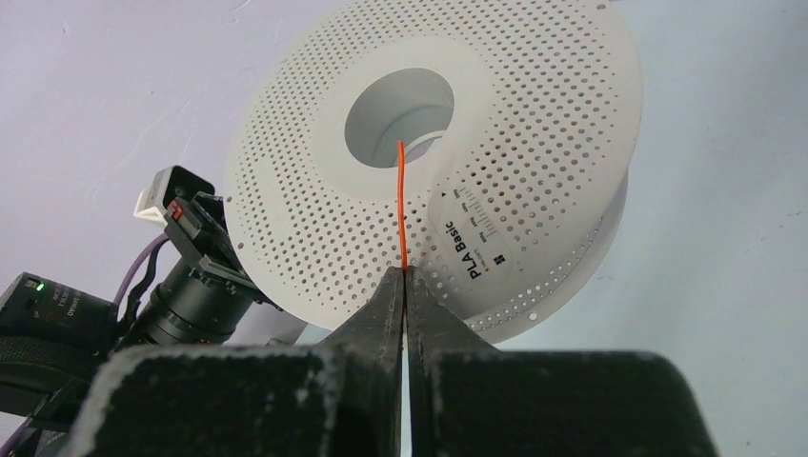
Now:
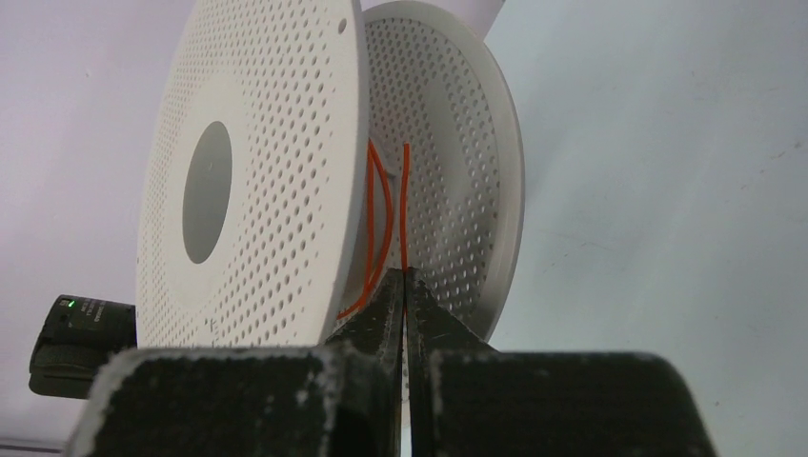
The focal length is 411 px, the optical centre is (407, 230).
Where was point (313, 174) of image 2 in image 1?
moved
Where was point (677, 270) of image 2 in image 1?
[703, 312]
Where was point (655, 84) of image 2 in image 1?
[672, 135]
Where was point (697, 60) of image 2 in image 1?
[713, 119]
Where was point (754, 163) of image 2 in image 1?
[774, 219]
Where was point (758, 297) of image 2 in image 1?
[786, 344]
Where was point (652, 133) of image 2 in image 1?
[671, 180]
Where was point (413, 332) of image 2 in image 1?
on the gripper
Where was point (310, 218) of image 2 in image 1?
moved
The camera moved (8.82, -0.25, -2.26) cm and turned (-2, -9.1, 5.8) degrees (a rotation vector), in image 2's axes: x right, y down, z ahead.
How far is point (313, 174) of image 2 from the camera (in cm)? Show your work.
In image 1: it moved, so can't triangulate
Depth ≈ 10.3 cm
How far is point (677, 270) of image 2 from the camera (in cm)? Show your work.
In image 1: (703, 312)
Lens distortion: small
Corrected for the turn = (703, 312) rotated by (2, 9.1, -5.8) degrees = (821, 270)
Disparity in x = 821 - 677 = 144 px
Pixels from centre = 821 - 407 = 414 px
Depth = (focal length · move right - pixels from centre · move ahead) / disparity = (411 · 8.82 - 414 · (-2.26)) / 144 = (3625.02 - (-935.64)) / 144 = 4560.66 / 144 = 31.7 cm
